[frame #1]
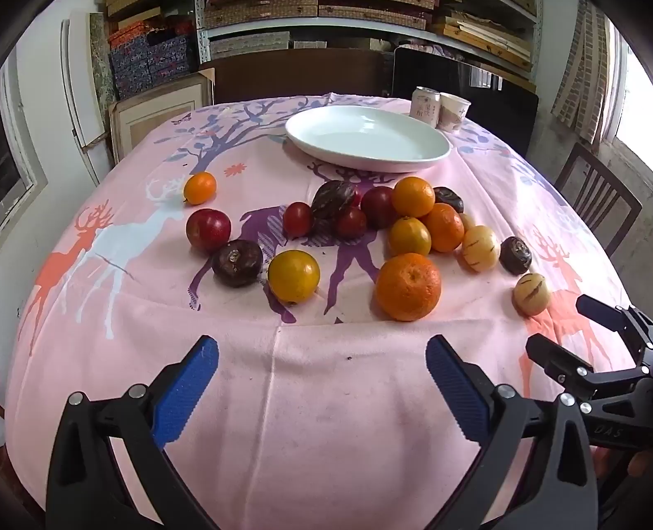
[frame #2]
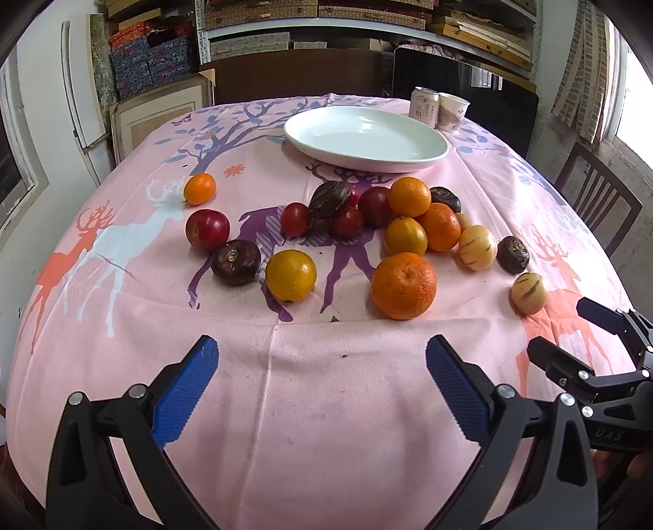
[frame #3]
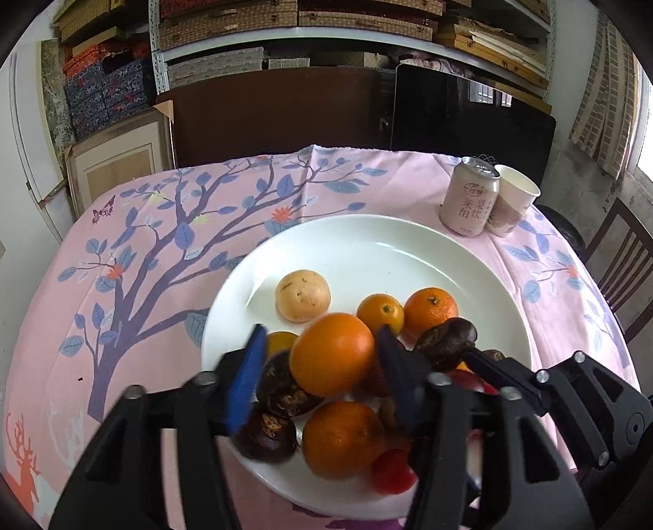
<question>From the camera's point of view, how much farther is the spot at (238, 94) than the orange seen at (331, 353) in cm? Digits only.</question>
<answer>65.6</answer>
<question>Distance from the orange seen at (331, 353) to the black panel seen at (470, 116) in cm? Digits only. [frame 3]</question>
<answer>111.5</answer>
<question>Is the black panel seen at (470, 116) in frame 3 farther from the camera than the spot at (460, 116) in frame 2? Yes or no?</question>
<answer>yes</answer>
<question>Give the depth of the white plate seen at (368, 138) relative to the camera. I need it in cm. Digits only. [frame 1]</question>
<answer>38.6</answer>
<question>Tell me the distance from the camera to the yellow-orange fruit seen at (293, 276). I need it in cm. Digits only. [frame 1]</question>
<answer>16.7</answer>
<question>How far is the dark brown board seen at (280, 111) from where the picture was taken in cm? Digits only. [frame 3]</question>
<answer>82.4</answer>
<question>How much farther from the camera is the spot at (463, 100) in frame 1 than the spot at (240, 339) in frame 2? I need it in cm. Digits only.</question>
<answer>26.2</answer>
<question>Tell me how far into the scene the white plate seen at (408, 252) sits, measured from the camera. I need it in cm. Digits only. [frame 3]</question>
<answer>24.8</answer>
